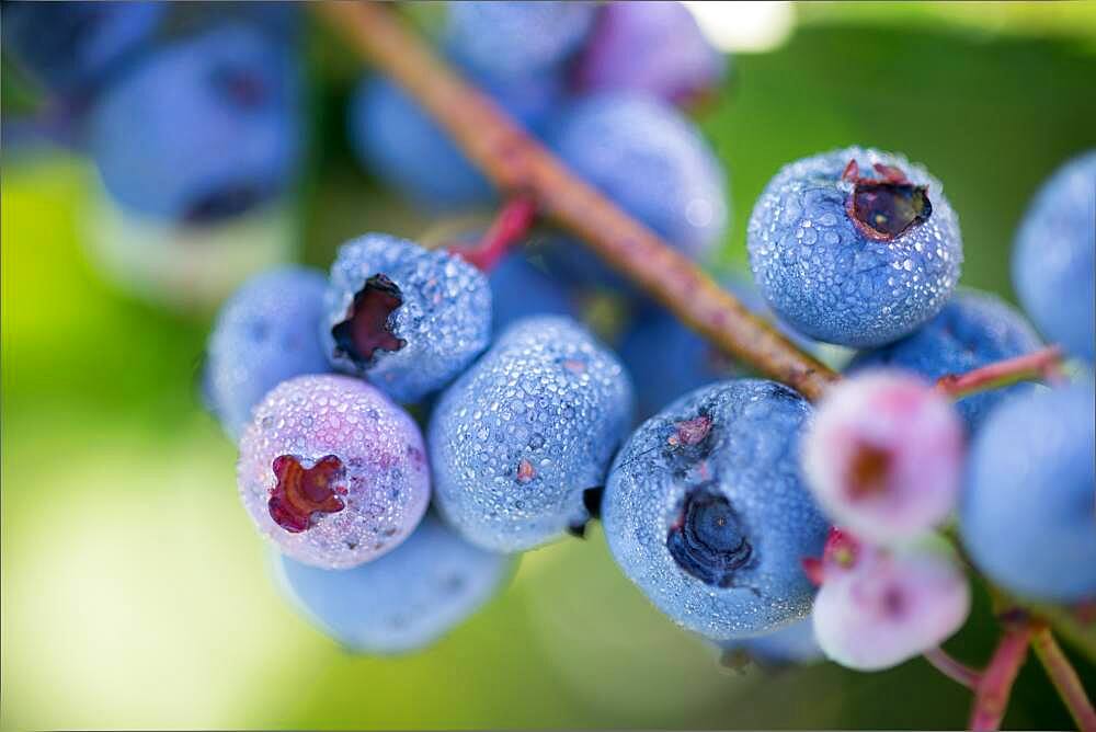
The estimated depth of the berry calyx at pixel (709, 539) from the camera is 9.5 cm.
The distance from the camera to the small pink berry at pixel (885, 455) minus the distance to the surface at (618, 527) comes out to -2.2 cm.
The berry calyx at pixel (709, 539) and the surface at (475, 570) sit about 2.6 cm from each other.
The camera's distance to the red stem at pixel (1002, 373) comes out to 8.7 cm.
